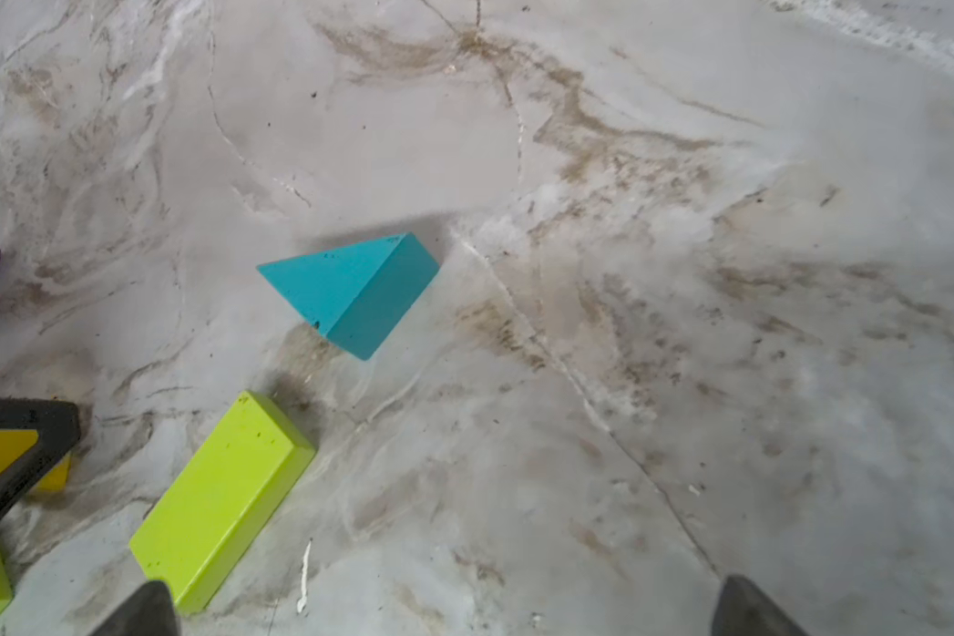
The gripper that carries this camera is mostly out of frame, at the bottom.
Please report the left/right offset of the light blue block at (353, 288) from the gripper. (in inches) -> Left: 1.2 inches
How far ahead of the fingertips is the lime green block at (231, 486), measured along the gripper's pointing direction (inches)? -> 3.3 inches
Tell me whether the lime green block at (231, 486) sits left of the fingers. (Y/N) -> Y
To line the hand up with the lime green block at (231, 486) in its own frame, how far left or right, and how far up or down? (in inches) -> Left: 2.8 inches, down: 2.3 inches
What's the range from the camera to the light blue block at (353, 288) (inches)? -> 7.6 inches
